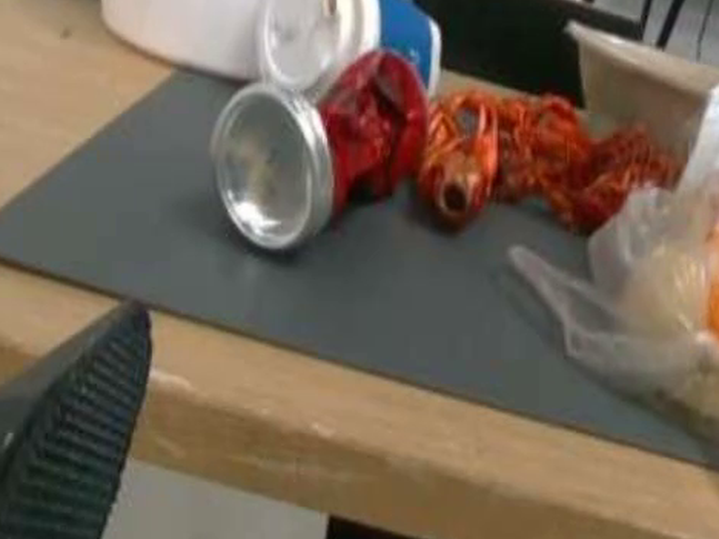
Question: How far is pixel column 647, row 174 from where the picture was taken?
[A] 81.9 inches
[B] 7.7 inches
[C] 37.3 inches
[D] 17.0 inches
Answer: [D] 17.0 inches

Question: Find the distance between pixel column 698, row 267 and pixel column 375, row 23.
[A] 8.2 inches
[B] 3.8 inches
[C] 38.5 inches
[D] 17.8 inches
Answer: [A] 8.2 inches

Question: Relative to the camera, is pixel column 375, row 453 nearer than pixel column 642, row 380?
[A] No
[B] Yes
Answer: [B] Yes

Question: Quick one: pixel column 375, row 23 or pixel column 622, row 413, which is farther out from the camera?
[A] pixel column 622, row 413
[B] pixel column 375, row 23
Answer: [B] pixel column 375, row 23

